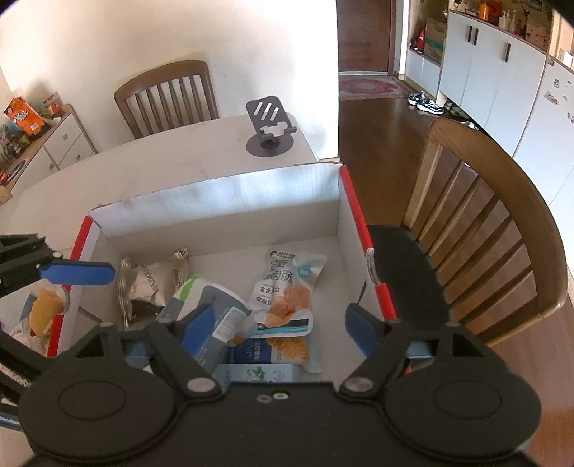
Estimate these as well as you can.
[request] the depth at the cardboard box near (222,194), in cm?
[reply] 25 centimetres
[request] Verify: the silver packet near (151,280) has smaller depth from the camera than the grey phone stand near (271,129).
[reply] Yes
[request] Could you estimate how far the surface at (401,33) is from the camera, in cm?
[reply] 181 centimetres
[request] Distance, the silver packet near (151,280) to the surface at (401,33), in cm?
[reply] 294 centimetres
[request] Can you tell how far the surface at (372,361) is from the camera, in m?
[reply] 0.07 metres
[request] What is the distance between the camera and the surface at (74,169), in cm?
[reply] 51 centimetres
